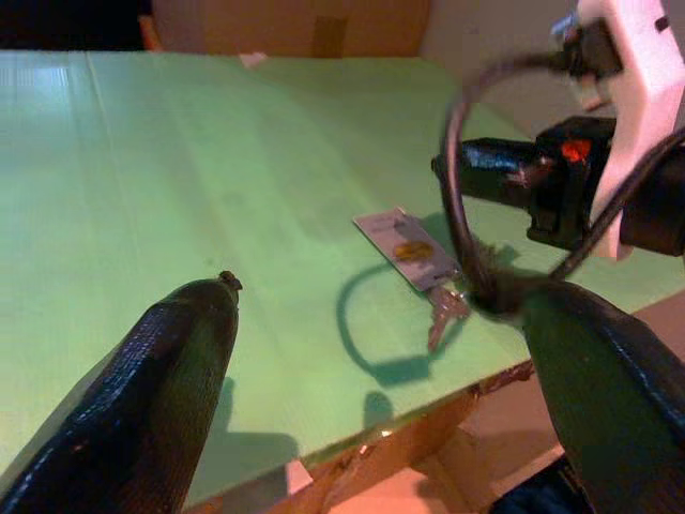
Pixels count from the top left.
Q: camera to the point at (32, 274) distance pls
Use centimeters. Just the number.
A: 25.4
Q: camera to the point at (599, 78) distance pls
Use centimeters. Just the number.
A: 16.1
Q: camera to the point at (176, 119) distance pls
Use centimeters. Just the number.
A: 40.7
Q: camera to the point at (135, 387) distance pls
Use centimeters. Just the number.
A: 6.1
Q: camera to the point at (640, 350) distance pls
Use centimeters. Just the number.
A: 6.8
Q: camera to the point at (362, 470) distance pls
Use centimeters. Just the number.
A: 66.9
Q: Find the depth of the point at (383, 318). Use centimeters. Just the number.
A: 29.1
